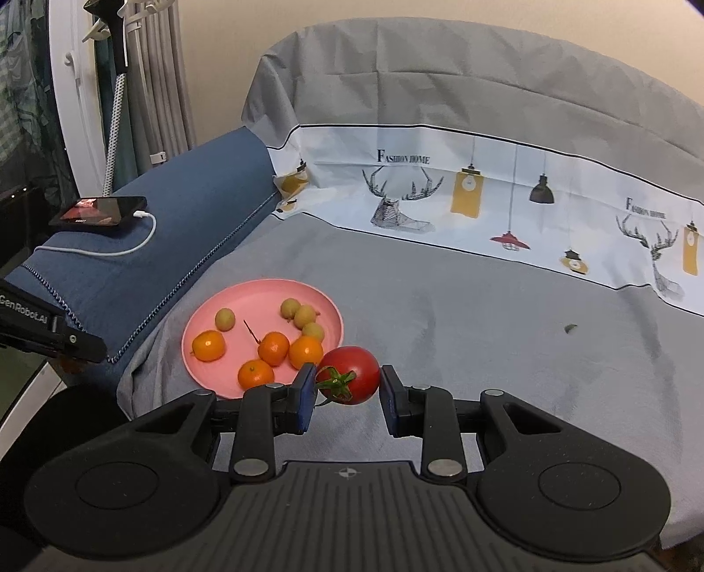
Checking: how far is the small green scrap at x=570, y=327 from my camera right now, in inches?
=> about 15.9 inches
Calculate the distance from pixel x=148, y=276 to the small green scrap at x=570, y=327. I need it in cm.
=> about 59.1 centimetres
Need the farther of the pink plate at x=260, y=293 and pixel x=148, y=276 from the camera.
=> the pink plate at x=260, y=293
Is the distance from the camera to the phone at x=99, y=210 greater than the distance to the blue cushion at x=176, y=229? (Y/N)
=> N
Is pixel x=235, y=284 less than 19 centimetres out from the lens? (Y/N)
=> N
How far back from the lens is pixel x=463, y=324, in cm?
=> about 42.4 centimetres
